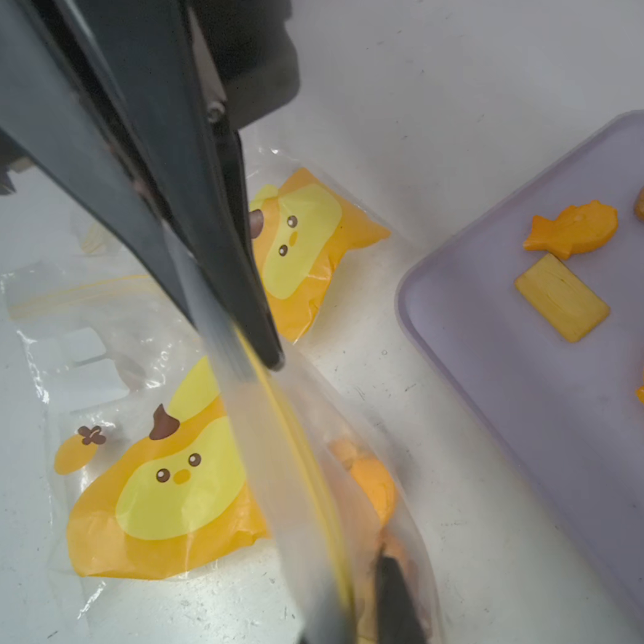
### Which direction of camera yaw, left or right, would bring the orange fish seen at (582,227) closer to the middle of the image?
right

### Suppose the planner flips the frame vertically. Which side, left or right, holds the orange fish?
right

